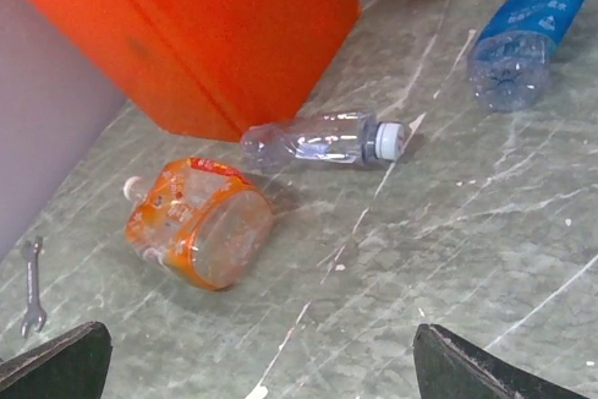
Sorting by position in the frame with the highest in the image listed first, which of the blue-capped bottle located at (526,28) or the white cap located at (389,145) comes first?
the blue-capped bottle

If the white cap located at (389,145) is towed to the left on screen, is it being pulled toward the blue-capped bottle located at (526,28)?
no

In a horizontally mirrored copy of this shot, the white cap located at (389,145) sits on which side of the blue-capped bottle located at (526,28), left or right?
right

